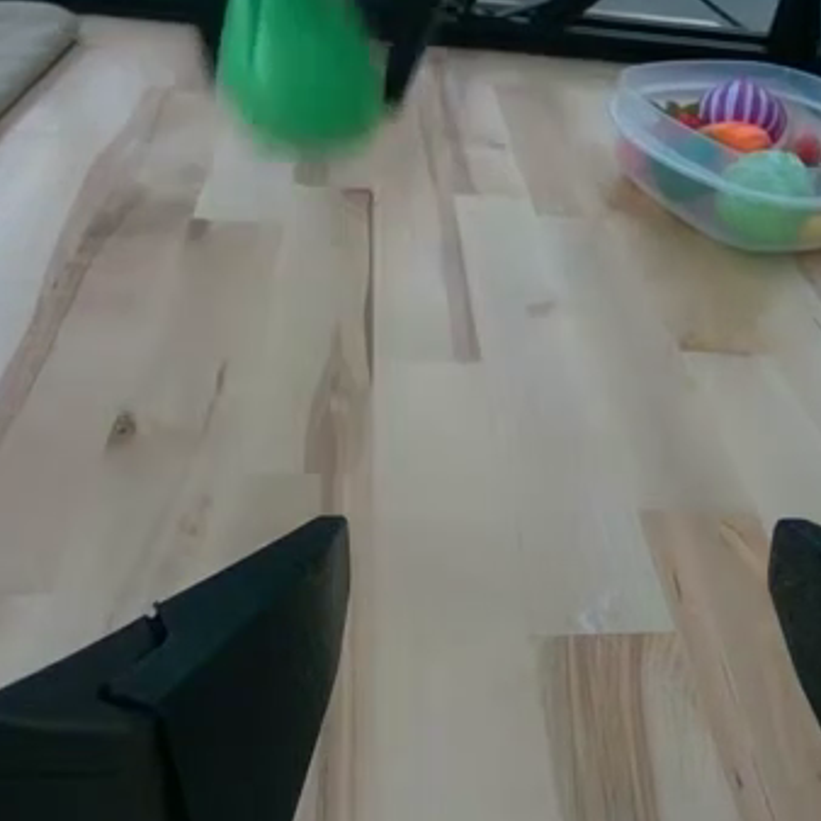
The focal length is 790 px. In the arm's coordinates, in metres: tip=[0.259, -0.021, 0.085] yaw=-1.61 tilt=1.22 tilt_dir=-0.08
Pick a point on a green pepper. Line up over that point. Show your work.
Green pepper: pixel (297, 66)
Where the gripper would land: below the image
Error right in the image ≈ -0.066 m
Error up in the image ≈ 0.156 m
Image right, in the arm's axes = (cos(yaw), sin(yaw)) = (cos(-1.61), sin(-1.61)) = (-0.039, -0.999)
Image up, in the arm's axes = (-sin(yaw), cos(yaw)) = (0.999, -0.039)
Move = error right · image right + error up · image up = -0.066 · (-0.039, -0.999) + 0.156 · (0.999, -0.039) = (0.158, 0.060) m
Goal = tip + move = (0.259, -0.021) + (0.158, 0.060) = (0.417, 0.039) m
Distance to move = √(0.158² + 0.060²) = 0.169 m
Lined up already (within 0.02 m)? 0.169 ≥ 0.02, so no
